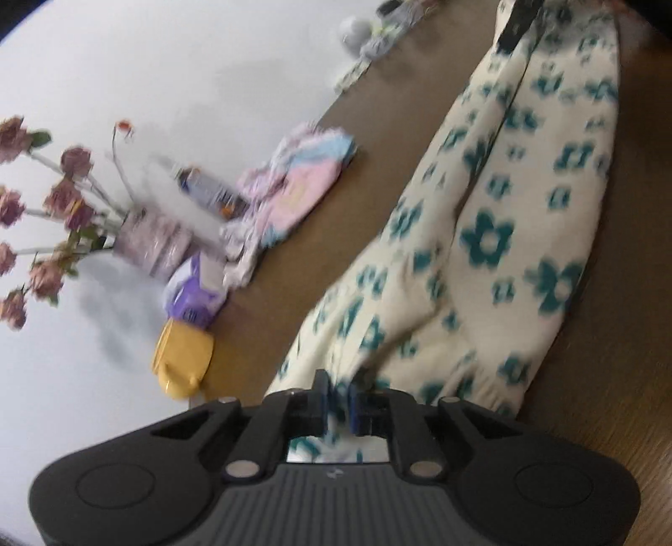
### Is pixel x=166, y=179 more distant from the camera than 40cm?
yep

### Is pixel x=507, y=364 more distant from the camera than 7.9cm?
yep

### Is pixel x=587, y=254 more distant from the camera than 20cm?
nope

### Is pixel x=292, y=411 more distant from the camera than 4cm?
yep

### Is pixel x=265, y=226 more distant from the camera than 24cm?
yep

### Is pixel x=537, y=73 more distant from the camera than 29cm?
nope

